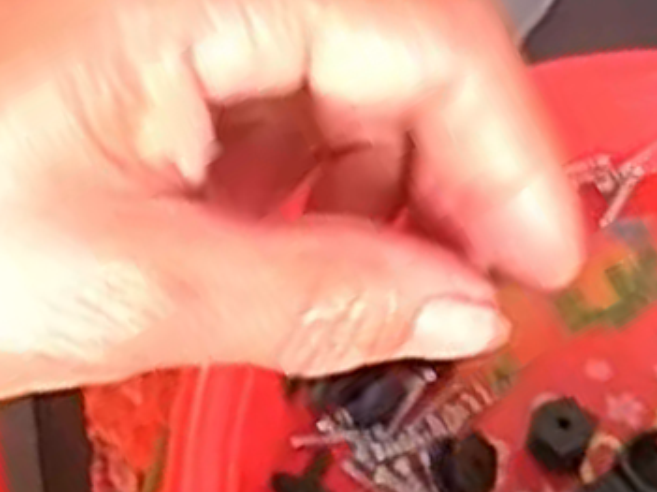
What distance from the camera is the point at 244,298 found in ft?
0.60

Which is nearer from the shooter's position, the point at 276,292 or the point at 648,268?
the point at 276,292

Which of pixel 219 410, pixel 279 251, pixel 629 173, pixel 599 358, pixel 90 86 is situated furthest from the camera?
pixel 629 173

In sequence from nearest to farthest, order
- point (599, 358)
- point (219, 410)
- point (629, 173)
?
1. point (219, 410)
2. point (599, 358)
3. point (629, 173)

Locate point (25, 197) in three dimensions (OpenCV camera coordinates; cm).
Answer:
(-3.6, -0.6, 17.0)

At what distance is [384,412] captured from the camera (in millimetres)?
308

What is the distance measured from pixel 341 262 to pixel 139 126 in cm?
3.5

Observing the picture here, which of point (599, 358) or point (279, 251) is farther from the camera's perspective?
point (599, 358)

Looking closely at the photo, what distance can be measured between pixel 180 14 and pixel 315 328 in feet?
0.16

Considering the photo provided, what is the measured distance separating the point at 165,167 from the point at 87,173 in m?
0.01

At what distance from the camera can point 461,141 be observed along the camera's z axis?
0.609 feet

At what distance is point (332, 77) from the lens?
0.17 m

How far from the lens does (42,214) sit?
0.17 metres

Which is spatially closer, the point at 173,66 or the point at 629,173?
the point at 173,66

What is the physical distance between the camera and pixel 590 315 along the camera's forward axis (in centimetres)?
33.3

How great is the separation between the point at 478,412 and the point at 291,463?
1.66 inches

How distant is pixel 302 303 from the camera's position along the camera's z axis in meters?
0.18

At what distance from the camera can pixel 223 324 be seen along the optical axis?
182 millimetres

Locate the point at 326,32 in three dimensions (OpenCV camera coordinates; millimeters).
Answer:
(0, -25, 171)

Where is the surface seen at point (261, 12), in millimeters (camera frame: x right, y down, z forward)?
(-8, -27, 168)

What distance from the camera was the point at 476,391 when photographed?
31.4cm

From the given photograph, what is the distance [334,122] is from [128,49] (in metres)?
0.06
